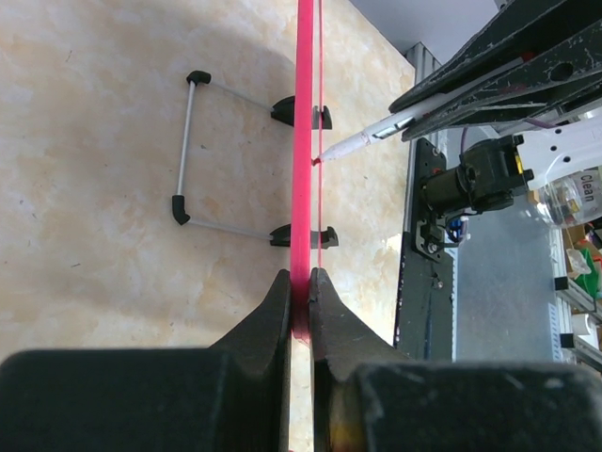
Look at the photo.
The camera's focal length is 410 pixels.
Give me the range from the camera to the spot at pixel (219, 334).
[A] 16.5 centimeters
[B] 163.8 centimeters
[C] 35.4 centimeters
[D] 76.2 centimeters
[C]
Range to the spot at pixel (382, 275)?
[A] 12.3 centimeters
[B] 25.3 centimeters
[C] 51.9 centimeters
[C]
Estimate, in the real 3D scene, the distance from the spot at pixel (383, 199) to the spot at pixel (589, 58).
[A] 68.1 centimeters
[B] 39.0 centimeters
[B]
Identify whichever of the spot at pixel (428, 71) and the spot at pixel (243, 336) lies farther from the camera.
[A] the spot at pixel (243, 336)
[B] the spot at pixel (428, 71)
[B]
